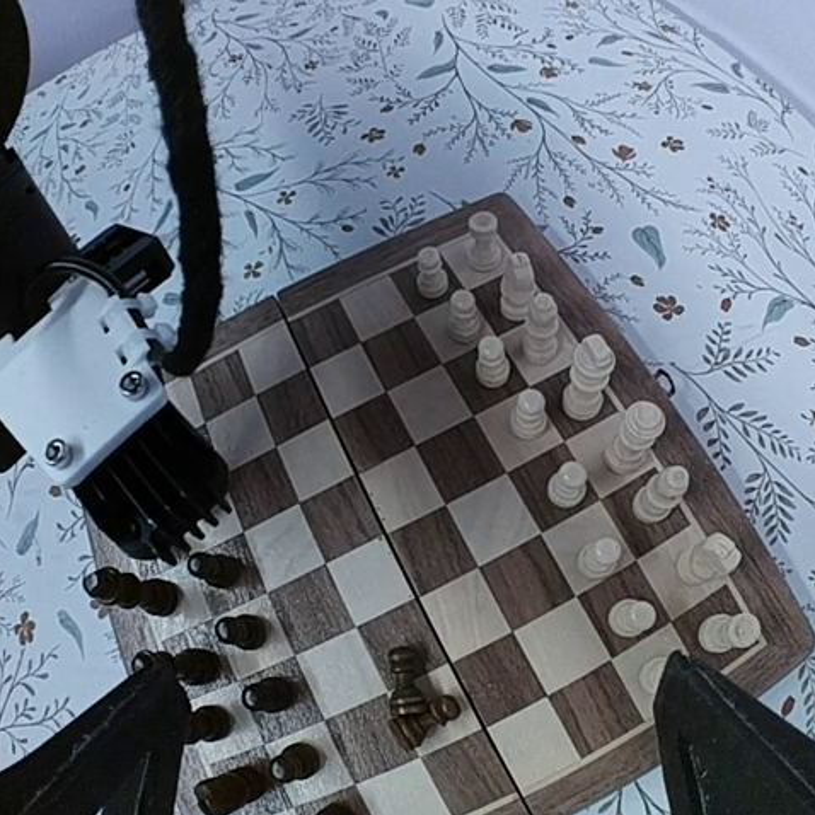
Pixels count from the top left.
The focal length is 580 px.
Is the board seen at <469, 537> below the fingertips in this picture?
No.
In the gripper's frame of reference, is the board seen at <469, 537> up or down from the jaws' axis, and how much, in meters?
Down: 0.065 m.
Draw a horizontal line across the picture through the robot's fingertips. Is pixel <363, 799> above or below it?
Below.
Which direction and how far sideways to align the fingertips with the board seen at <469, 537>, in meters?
Right: 0.024 m.
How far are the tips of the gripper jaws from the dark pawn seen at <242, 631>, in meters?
0.144 m.
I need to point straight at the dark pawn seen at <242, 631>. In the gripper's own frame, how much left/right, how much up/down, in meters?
Left: 0.068 m / down: 0.086 m.
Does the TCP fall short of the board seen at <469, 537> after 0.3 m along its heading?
No.
